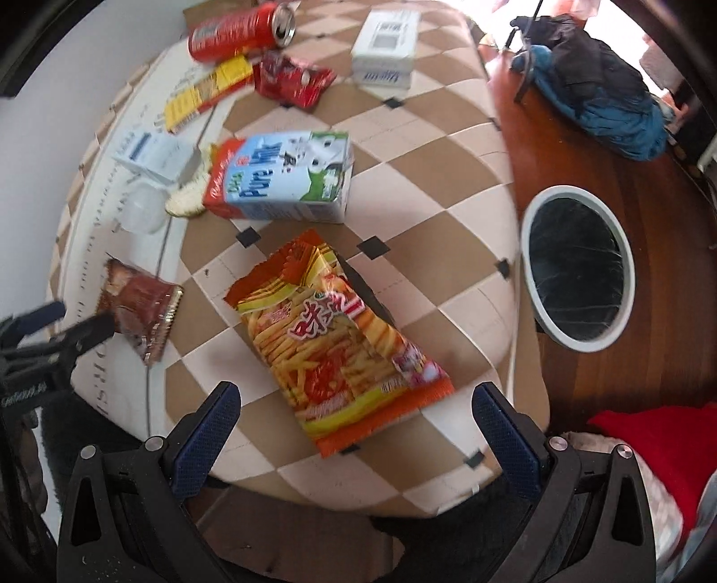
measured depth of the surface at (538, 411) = 16.5 cm.
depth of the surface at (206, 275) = 17.1 cm.
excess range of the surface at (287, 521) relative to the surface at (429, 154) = 38.4 cm.
